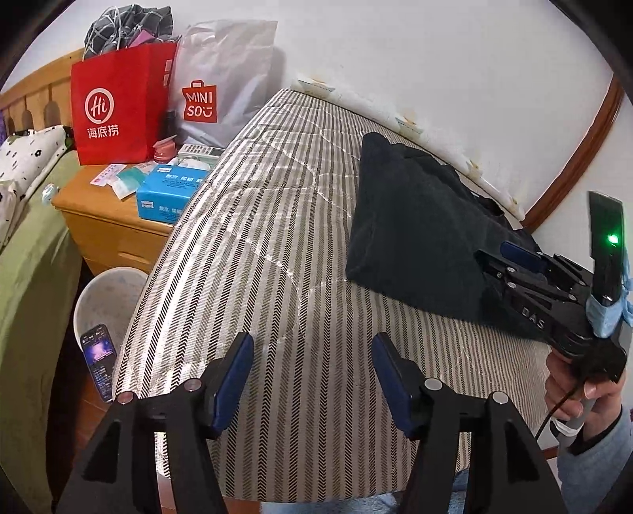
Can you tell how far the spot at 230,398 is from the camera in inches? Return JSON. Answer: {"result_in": 3.0}
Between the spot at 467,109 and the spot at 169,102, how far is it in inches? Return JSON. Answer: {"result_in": 28.4}
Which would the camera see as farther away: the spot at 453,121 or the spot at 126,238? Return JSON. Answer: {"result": "spot at 453,121"}
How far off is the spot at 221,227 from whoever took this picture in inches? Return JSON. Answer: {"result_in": 6.6}
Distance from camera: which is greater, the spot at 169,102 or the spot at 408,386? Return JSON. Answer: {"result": "spot at 169,102"}
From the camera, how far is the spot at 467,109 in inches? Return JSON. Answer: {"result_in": 16.8}
